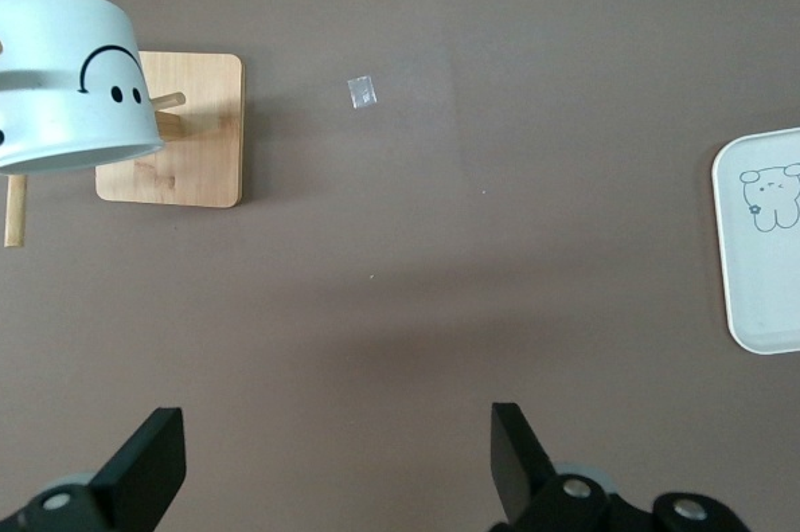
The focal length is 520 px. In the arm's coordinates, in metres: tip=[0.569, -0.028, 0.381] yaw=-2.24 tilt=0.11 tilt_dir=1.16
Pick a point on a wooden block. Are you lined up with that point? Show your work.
Wooden block: pixel (195, 171)
Going straight down, the gripper lands at: (404, 236)
Offset right in the image ≈ -0.222 m
Offset up in the image ≈ 0.073 m
Image right, in the arm's axes = (cos(yaw), sin(yaw)) = (cos(-2.24), sin(-2.24)) = (-0.620, -0.784)
Image up, in the arm's axes = (-sin(yaw), cos(yaw)) = (0.784, -0.620)
Move = offset right · image right + offset up · image up = -0.222 · (-0.620, -0.784) + 0.073 · (0.784, -0.620) = (0.195, 0.129) m
Target = tip + move = (0.569, -0.028) + (0.195, 0.129) = (0.764, 0.101) m
Length of the move = √(0.195² + 0.129²) = 0.234 m
Lined up (within 0.02 m)? 0.234 ≥ 0.02, so no
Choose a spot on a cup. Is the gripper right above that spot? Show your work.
Cup: pixel (63, 101)
Going straight down, the gripper lands at: (404, 236)
Offset right in the image ≈ -0.163 m
Offset up in the image ≈ 0.116 m
Image right, in the arm's axes = (cos(yaw), sin(yaw)) = (cos(-2.24), sin(-2.24)) = (-0.620, -0.784)
Image up, in the arm's axes = (-sin(yaw), cos(yaw)) = (0.784, -0.620)
Move = offset right · image right + offset up · image up = -0.163 · (-0.620, -0.784) + 0.116 · (0.784, -0.620) = (0.192, 0.056) m
Target = tip + move = (0.569, -0.028) + (0.192, 0.056) = (0.761, 0.028) m
Length of the move = √(0.192² + 0.056²) = 0.200 m
Lined up (within 0.02 m)? 0.200 ≥ 0.02, so no
